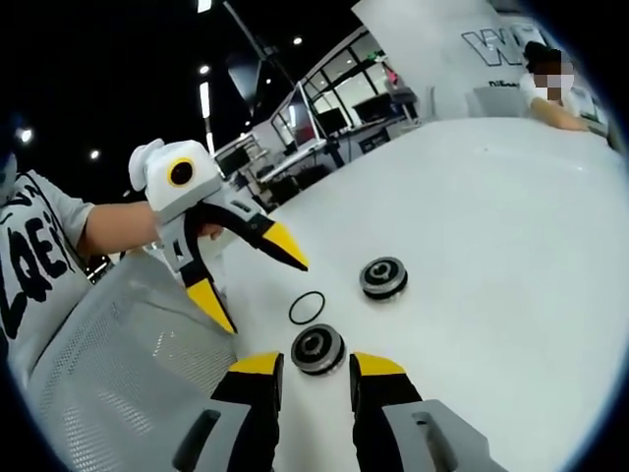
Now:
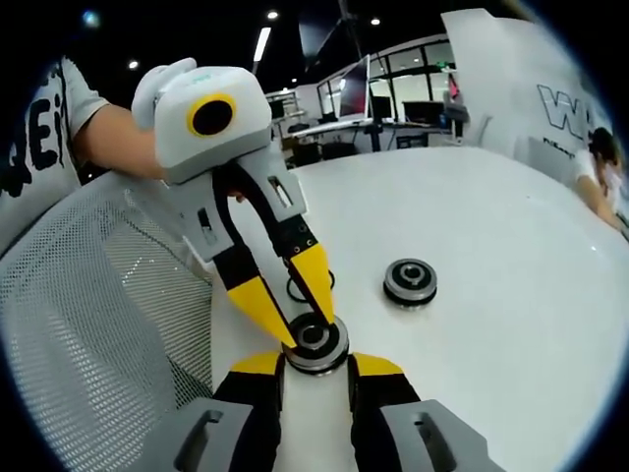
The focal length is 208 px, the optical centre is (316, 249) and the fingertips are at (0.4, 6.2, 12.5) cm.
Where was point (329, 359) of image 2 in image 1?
[327, 359]
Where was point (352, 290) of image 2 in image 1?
[338, 300]
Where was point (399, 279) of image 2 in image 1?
[371, 279]
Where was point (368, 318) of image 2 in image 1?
[355, 318]
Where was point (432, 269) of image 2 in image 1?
[398, 260]
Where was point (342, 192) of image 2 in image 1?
[317, 218]
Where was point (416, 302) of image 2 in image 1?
[391, 292]
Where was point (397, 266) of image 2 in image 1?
[367, 270]
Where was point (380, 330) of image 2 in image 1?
[368, 326]
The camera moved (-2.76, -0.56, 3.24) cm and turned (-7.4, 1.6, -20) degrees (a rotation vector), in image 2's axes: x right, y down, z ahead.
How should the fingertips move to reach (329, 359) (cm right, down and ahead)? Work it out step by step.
Match in image 1: (327, 359)
Lens distortion: too large to triangulate
Depth ≈ 10.6 cm
Right of the camera ≈ 0.7 cm
Down from the camera ≈ 6.2 cm
From the fingertips = (right, down, depth) − fingertips = (0.7, 6.2, 10.6) − (0.4, 6.2, 12.5) = (0.3, 0.0, -1.9) cm
Would closing now pinch that exact spot? yes
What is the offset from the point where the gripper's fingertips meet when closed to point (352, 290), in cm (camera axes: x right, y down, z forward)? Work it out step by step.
Match in image 1: (338, 300)
Lens distortion: small
Corrected for the turn = (338, 300) rotated by (7.4, -1.6, 20) degrees = (318, 276)
Shift in x = 318 − 352 = -34 px
Pixels from centre = 318 − 316 = 2 px
Depth = (focal length × move right − pixels from centre × move ahead) ÷ shift = (208 × (-2.76) − 2 × 3.24) ÷ (-34) = (-574.08 − 6.48) ÷ (-34) = -580.56 ÷ (-34) = 17.1 cm
Right of the camera = (x − centre x) × depth ÷ focal length = (352 − 316) × 17.1 ÷ 208 = 3.0 cm
Down from the camera = (y − centre y) × depth ÷ focal length = (290 − 249) × 17.1 ÷ 208 = 3.4 cm
From the fingertips = (right, down, depth) − fingertips = (3.0, 3.4, 17.1) − (0.4, 6.2, 12.5) = (2.6, -2.8, 4.6) cm
Would closing now pinch that exact spot? no
